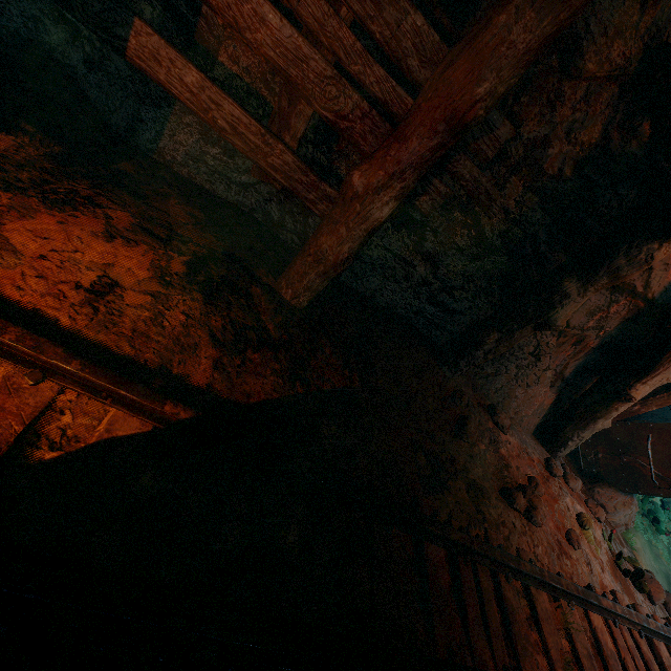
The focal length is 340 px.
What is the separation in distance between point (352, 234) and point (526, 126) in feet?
5.12

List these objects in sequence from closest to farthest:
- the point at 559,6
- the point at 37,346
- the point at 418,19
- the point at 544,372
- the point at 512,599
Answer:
the point at 37,346 < the point at 559,6 < the point at 418,19 < the point at 512,599 < the point at 544,372

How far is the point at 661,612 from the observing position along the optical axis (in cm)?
421

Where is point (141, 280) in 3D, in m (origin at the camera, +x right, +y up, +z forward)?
(-1.13, 0.32, 1.95)

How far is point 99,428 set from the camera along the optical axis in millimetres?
1459

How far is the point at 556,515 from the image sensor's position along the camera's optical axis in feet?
11.6

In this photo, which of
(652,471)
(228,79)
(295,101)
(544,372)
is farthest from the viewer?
(652,471)

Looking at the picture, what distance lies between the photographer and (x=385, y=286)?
3.60m

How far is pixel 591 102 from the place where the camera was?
236cm

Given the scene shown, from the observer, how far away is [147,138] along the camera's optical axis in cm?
297

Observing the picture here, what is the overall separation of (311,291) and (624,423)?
15.7ft

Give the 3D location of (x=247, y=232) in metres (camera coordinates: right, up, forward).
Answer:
(-0.85, 1.01, 3.27)

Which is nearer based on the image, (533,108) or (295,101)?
(295,101)

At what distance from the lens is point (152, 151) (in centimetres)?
303

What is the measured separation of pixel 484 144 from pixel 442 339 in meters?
2.15

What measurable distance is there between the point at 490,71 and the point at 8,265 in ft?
8.52

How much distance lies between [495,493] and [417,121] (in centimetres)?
308

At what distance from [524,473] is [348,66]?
394 centimetres

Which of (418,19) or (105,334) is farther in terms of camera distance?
(418,19)

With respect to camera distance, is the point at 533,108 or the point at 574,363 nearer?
the point at 533,108

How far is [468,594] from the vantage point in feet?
7.11

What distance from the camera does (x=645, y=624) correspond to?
10.4 feet

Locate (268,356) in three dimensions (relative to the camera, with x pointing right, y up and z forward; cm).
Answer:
(-45, -14, 224)
